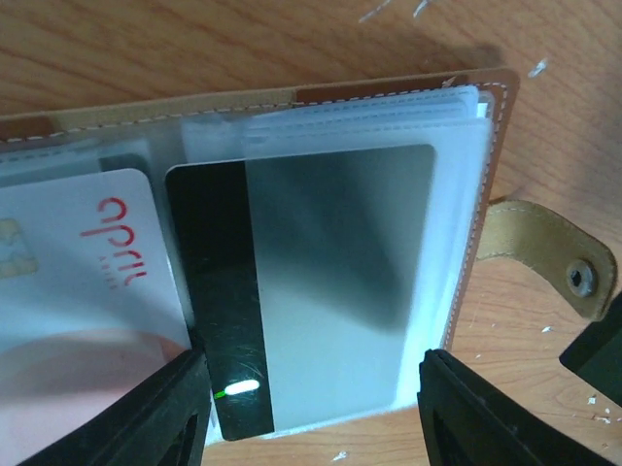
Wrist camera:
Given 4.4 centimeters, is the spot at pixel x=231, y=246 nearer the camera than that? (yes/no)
No.

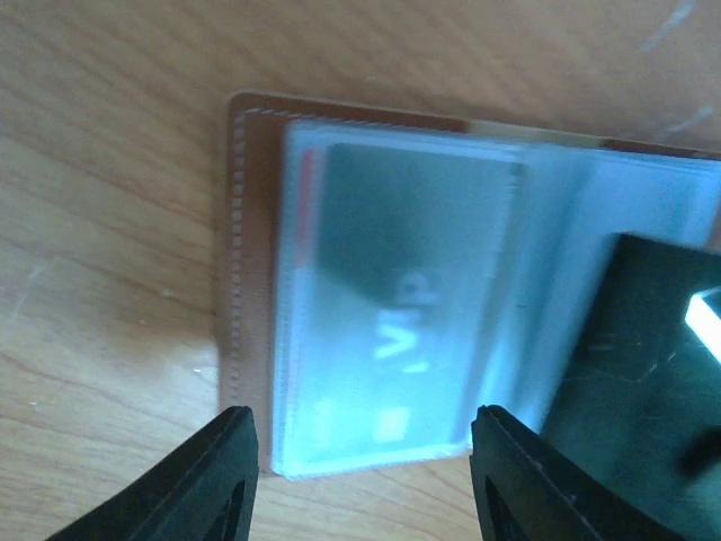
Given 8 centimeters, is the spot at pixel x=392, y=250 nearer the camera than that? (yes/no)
No.

